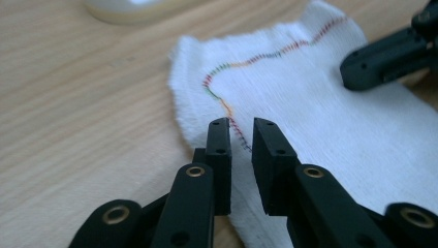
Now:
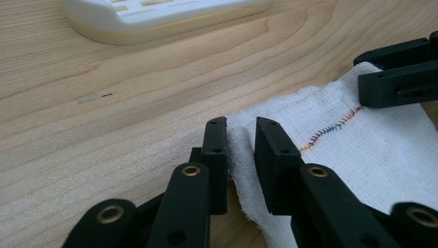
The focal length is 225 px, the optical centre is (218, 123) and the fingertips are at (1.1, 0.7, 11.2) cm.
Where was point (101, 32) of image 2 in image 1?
[116, 14]
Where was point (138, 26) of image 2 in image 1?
[144, 4]
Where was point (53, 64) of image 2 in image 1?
[86, 44]
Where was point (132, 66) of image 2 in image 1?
[145, 37]
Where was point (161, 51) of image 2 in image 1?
[165, 24]
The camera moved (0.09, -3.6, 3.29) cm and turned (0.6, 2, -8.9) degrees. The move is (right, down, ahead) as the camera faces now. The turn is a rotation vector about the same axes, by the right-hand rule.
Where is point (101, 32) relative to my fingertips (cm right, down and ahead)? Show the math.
In image 1: (116, 14)
Lens distortion: small
With the camera's turn undone = (116, 14) rotated by (-0.6, -2, 8.9) degrees = (125, 0)
Shift in y = 0 - 32 = -32 px
Pixels from centre = 0 - 123 = -123 px
Depth = (focal length · move down - pixels from centre · move ahead) / shift = (225 · (-3.6) - (-123) · 3.29) / (-32) = (-810 - (-404.67)) / (-32) = -405.33 / (-32) = 12.7 cm
Right of the camera = (x - centre x) · depth / focal length = (101 - 218) · 12.7 / 225 = -6.6 cm
Down from the camera = (y - centre y) · depth / focal length = (32 - 123) · 12.7 / 225 = -5.1 cm
Offset = (right, down, depth) - fingertips = (-6.6, -5.1, 12.7) - (1.1, 0.7, 11.2) = (-7.7, -5.8, 1.5) cm
Is that point where the fingertips would close? no
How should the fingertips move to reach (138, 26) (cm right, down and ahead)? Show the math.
In image 1: (144, 4)
Lens distortion: small
With the camera's turn undone = (144, 4) rotated by (-0.6, -2, 8.9) degrees = (155, -5)
Shift in y = -5 - 26 = -31 px
Pixels from centre = -5 - 123 = -128 px
Depth = (focal length · move down - pixels from centre · move ahead) / shift = (225 · (-3.6) - (-128) · 3.29) / (-31) = (-810 - (-421.12)) / (-31) = -388.88 / (-31) = 12.5 cm
Right of the camera = (x - centre x) · depth / focal length = (138 - 218) · 12.5 / 225 = -4.4 cm
Down from the camera = (y - centre y) · depth / focal length = (26 - 123) · 12.5 / 225 = -5.4 cm
Offset = (right, down, depth) - fingertips = (-4.4, -5.4, 12.5) - (1.1, 0.7, 11.2) = (-5.5, -6.1, 1.3) cm
Is that point where the fingertips would close? no
